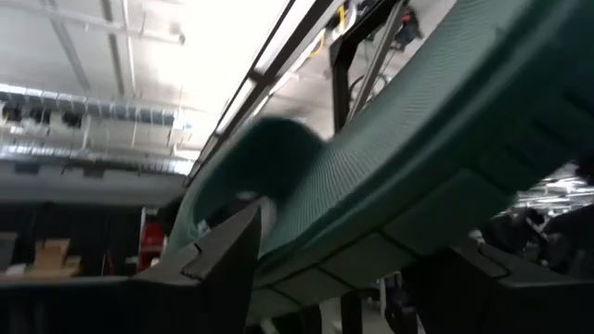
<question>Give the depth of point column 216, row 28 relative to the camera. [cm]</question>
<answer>Point column 216, row 28 sits about 256.2 cm away.</answer>
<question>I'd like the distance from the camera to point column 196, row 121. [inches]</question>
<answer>Looks like 149.8 in.</answer>
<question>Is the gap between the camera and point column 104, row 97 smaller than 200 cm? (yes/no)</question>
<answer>no</answer>
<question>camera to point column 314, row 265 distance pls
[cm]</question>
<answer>About 9.3 cm from the camera.</answer>
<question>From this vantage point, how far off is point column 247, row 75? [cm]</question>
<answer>Looks like 196.4 cm.</answer>
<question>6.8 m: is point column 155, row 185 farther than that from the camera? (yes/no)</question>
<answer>no</answer>
